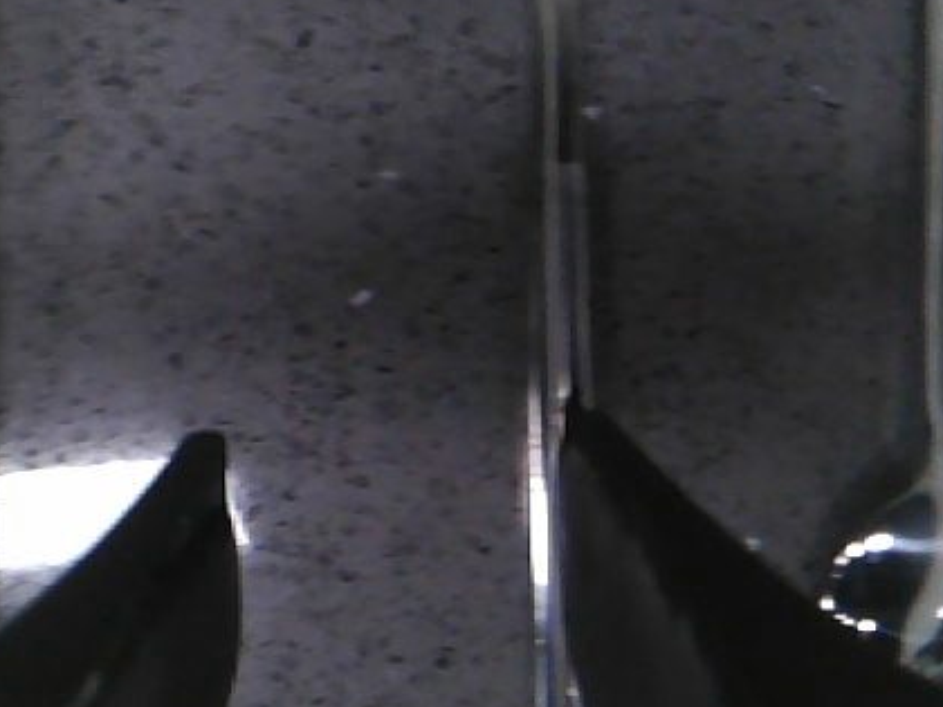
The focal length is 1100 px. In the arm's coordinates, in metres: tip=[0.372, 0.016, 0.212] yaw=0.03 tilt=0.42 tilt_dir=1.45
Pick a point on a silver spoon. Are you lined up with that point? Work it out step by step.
Silver spoon: pixel (914, 584)
Spot straight below the gripper: (367, 395)
Offset right in the picture ≈ 0.107 m
Offset up in the picture ≈ -0.040 m
Picture right, in the arm's axes = (cos(yaw), sin(yaw)) = (cos(0.03), sin(0.03)) = (1.000, 0.030)
Picture up, in the arm's axes = (-sin(yaw), cos(yaw)) = (-0.030, 1.000)
Move = offset right · picture right + offset up · picture up = 0.107 · (1.000, 0.030) + (-0.040) · (-0.030, 1.000) = (0.108, -0.037) m
New position = tip + move = (0.372, 0.016) + (0.108, -0.037) = (0.480, -0.021) m
Distance to move = √(0.108² + (-0.037)²) = 0.114 m
Lined up (within 0.02 m)? 0.114 ≥ 0.02, so no
